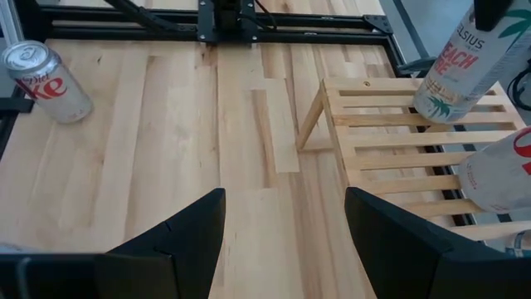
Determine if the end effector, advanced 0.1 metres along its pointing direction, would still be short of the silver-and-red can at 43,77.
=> yes
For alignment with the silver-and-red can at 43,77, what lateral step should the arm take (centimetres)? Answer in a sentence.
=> The TCP must translate sideways to align with the silver-and-red can at 43,77, by 31.2 centimetres left.
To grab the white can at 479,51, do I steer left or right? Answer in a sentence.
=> With respect to the fingers, the white can at 479,51 is located on the right.
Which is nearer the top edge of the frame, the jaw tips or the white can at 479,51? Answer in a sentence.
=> The white can at 479,51 is closer to the top edge than the jaw tips.
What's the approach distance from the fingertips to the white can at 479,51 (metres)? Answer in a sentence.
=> Along where the gripper points, the separation between its tips and the white can at 479,51 is 0.152 metres.
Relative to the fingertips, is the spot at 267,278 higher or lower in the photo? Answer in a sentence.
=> The spot at 267,278 is lower in the photo.
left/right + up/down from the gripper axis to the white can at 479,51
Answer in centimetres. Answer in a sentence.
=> To center the white can at 479,51 on the tool axis, the gripper moves 17.7 centimetres right and 5.6 centimetres up.
